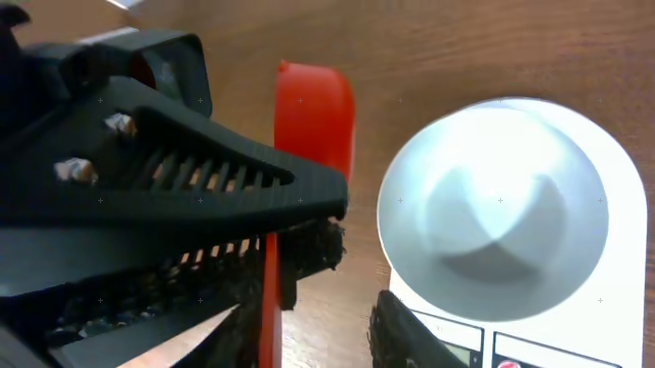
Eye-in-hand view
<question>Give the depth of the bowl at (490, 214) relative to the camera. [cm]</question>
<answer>Close to 21.9 cm.</answer>
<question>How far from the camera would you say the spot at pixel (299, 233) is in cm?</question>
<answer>Estimated at 10.1 cm.</answer>
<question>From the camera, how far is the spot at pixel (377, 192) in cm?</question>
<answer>About 31.6 cm from the camera.</answer>
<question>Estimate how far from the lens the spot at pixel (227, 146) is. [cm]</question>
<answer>Somewhere near 9.1 cm.</answer>
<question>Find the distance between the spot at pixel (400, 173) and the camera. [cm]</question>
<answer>I'd estimate 22.4 cm.</answer>
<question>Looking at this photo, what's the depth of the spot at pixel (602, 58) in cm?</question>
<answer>The camera is 23.2 cm from the spot at pixel (602, 58).</answer>
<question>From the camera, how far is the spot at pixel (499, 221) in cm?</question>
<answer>It's roughly 21.5 cm from the lens.</answer>
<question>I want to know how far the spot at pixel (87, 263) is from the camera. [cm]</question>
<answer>Looks like 6.7 cm.</answer>
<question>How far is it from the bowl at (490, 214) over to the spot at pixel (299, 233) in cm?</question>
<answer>I'd say 16.6 cm.</answer>
